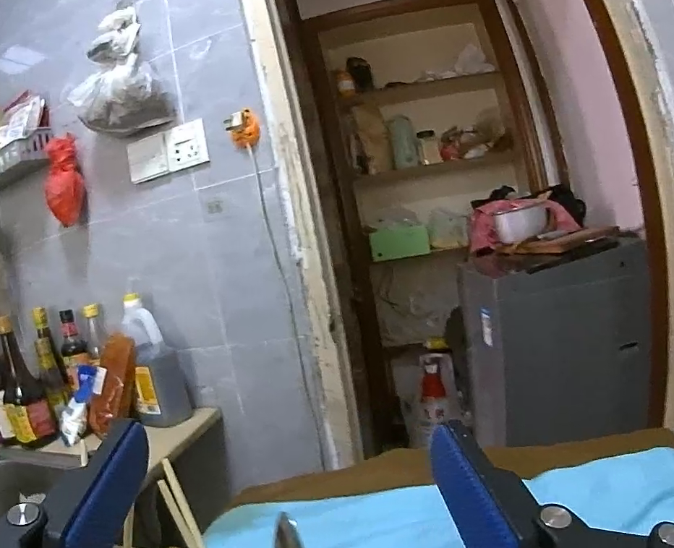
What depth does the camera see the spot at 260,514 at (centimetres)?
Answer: Seen from the camera, the spot at 260,514 lies at a depth of 40.7 centimetres.
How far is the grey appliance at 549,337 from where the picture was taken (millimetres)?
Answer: The z-distance from the camera to the grey appliance at 549,337 is 1044 millimetres.
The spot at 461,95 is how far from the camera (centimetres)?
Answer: The camera sees the spot at 461,95 at a depth of 196.7 centimetres.
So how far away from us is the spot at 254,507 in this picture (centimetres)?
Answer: The camera sees the spot at 254,507 at a depth of 42.6 centimetres.
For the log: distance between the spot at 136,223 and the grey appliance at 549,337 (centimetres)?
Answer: A straight line from the spot at 136,223 to the grey appliance at 549,337 would be 100.4 centimetres long.
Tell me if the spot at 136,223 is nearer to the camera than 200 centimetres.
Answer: Yep.
